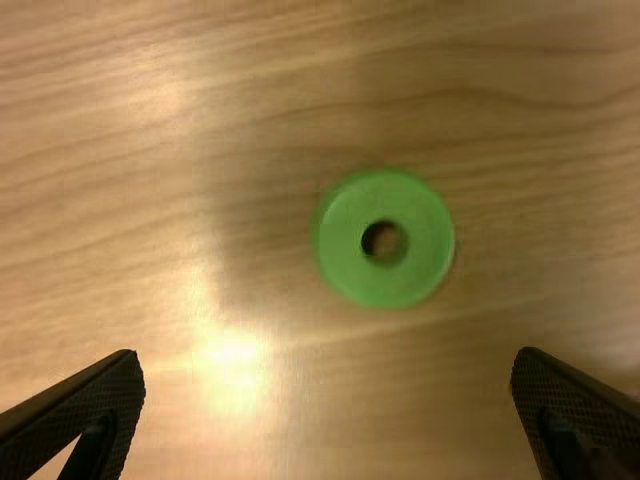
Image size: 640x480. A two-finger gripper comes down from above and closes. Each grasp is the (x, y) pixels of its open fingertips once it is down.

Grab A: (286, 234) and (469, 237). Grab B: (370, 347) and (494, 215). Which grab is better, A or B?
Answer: A

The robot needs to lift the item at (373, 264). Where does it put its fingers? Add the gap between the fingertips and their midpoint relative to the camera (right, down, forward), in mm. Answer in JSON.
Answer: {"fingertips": [[317, 303], [442, 166]], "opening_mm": 70, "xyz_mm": [21, -1, 149]}

